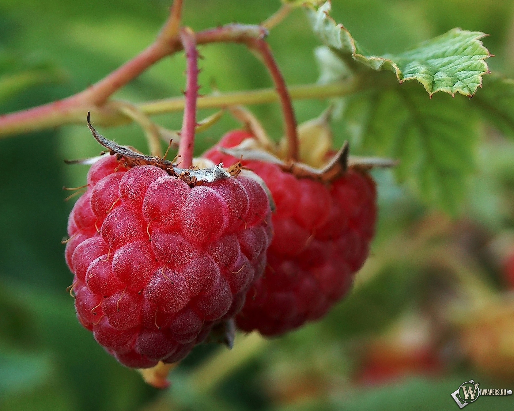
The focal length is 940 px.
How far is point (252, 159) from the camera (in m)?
0.095
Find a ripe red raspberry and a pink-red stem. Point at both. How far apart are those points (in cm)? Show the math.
Ripe red raspberry: pixel (163, 257), depth: about 8.1 cm
Pink-red stem: pixel (189, 99), depth: about 8.7 cm
Gap across the image: about 1.4 cm
Depth gap = 8.7 - 8.1 = 0.6 cm
Total distance = sqrt(gap across the image^2 + depth gap^2) = sqrt(1.4^2 + 0.6^2) = 1.5 cm
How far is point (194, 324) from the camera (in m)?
0.083
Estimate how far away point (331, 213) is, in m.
0.096
